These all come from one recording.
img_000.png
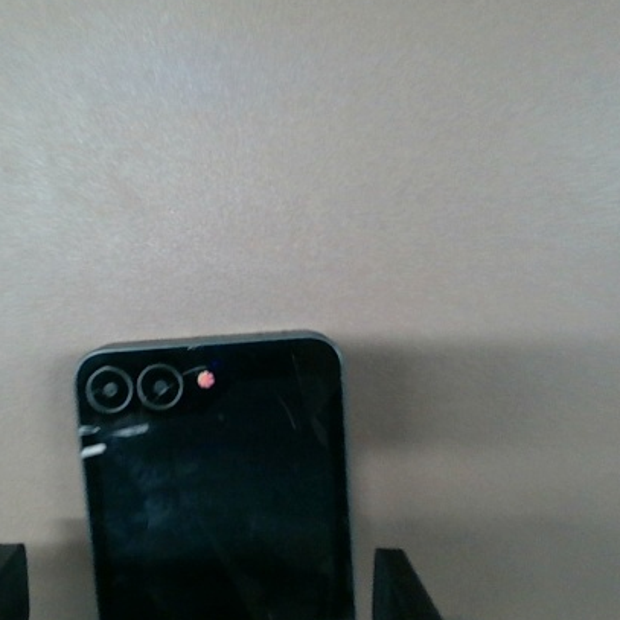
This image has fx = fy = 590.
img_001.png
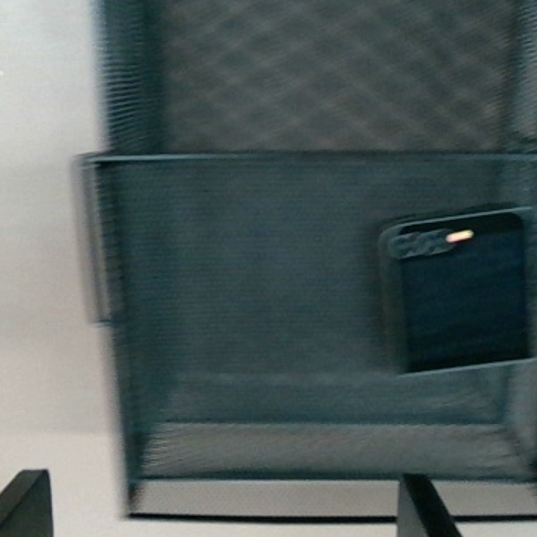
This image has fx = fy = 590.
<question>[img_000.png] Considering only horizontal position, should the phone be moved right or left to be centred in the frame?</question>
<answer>Right.</answer>
